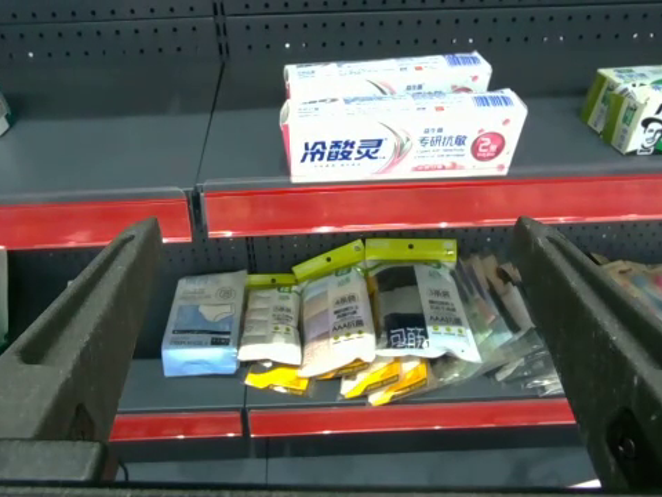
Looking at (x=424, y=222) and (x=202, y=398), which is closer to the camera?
(x=424, y=222)

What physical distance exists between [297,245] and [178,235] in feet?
1.507

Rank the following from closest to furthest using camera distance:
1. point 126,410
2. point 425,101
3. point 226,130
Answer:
1. point 425,101
2. point 226,130
3. point 126,410

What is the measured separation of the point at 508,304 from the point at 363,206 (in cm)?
52.8

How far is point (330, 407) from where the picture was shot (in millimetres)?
692

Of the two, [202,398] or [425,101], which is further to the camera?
[202,398]

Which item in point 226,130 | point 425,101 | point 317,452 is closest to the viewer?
point 425,101

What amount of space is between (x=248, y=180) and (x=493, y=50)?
0.425m

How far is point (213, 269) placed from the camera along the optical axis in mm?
836

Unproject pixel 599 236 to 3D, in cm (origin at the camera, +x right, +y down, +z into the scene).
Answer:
(49.1, -2.2, 87.1)

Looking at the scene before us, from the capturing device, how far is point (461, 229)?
844 mm

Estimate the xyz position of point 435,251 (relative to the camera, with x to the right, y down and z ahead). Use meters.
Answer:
(0.177, 0.006, 0.797)

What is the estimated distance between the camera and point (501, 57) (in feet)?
2.004

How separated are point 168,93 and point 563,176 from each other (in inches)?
16.61

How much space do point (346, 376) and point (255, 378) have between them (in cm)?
14.4

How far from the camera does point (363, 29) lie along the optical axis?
58.6 centimetres

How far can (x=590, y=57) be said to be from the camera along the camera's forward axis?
2.008 ft

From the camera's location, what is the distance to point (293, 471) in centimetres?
95.9

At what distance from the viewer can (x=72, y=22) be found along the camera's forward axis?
0.547 metres

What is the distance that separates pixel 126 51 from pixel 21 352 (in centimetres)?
60.8

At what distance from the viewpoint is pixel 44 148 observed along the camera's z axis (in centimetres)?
42.3

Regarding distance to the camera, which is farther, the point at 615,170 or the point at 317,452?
the point at 317,452

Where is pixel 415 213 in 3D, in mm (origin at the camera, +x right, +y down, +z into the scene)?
(69, -29, 383)
